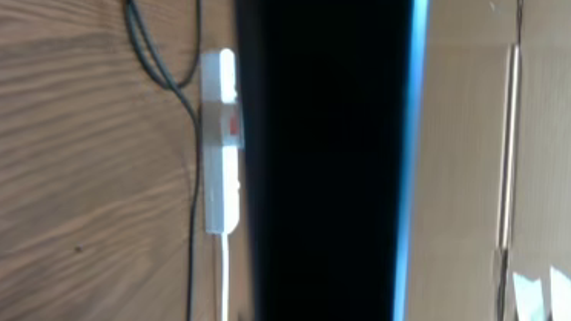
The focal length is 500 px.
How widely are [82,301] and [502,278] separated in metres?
0.83

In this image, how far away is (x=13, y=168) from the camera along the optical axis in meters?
0.27

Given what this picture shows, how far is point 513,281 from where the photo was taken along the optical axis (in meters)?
0.94

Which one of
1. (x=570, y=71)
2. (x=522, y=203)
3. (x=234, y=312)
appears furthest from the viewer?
(x=522, y=203)

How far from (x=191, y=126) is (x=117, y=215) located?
16.1 centimetres

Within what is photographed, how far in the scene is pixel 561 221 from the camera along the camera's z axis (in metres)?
0.90

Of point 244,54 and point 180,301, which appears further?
point 180,301

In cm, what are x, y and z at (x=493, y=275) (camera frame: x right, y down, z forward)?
(40.5, 22.4, 94.9)

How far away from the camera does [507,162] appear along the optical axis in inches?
35.41

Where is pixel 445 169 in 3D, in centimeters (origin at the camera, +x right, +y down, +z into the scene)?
(30.4, 1.7, 92.4)

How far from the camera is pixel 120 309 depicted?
1.282 feet

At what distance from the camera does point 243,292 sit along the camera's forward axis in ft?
2.38

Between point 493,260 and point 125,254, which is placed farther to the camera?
point 493,260

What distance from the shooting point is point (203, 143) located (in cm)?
54.3

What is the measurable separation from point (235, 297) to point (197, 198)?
0.654 feet

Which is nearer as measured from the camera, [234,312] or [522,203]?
[234,312]

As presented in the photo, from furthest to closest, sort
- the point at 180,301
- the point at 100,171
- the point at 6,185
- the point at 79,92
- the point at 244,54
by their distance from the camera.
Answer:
the point at 180,301 → the point at 100,171 → the point at 79,92 → the point at 6,185 → the point at 244,54

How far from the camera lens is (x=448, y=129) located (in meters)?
0.91

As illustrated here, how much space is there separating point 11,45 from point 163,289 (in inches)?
10.62

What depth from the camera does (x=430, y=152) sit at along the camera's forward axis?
3.029 ft

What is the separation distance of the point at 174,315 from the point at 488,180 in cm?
65.2

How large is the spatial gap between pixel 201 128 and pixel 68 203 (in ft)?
0.75

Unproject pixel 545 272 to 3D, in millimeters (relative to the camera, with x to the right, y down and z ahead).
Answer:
(500, 216, 927)
